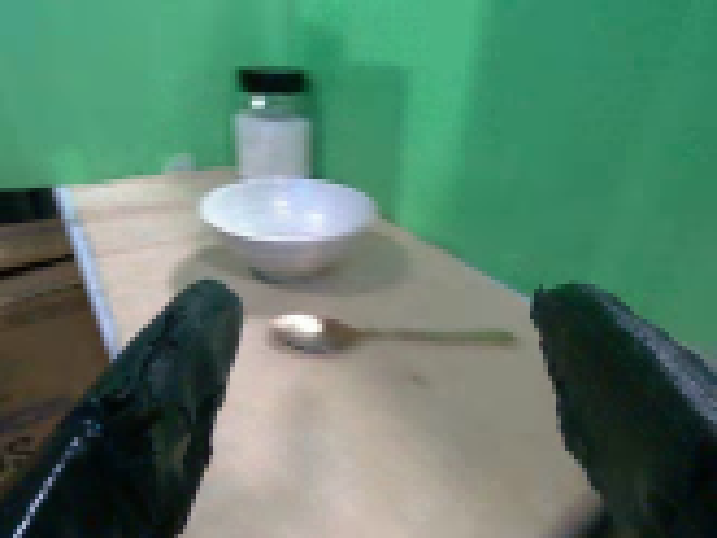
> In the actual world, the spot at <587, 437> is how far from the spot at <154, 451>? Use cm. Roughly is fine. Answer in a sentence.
From the spot at <587, 437> to the spot at <154, 451> it is 7 centimeters.
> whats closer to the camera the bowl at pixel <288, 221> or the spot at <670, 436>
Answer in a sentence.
In this photo, of the bowl at pixel <288, 221> and the spot at <670, 436>, the one closer to the camera is the spot at <670, 436>.
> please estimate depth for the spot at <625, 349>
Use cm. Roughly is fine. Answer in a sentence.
Relative to the camera, the spot at <625, 349> sits at a depth of 7 centimeters.
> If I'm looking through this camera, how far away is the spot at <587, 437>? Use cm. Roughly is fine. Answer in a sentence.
In camera coordinates, the spot at <587, 437> has a depth of 8 centimeters.
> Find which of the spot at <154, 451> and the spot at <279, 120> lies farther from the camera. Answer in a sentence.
Between the spot at <154, 451> and the spot at <279, 120>, the greater distance from the camera belongs to the spot at <279, 120>.
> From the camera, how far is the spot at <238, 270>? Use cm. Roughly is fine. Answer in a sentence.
In this image, the depth of the spot at <238, 270> is roughly 42 centimeters.
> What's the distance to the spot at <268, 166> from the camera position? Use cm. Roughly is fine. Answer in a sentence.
Measured from the camera, the spot at <268, 166> is 62 centimeters away.
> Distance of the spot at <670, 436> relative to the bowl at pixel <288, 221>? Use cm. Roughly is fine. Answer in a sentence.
The direct distance between the bowl at pixel <288, 221> and the spot at <670, 436> works out to 43 centimeters.
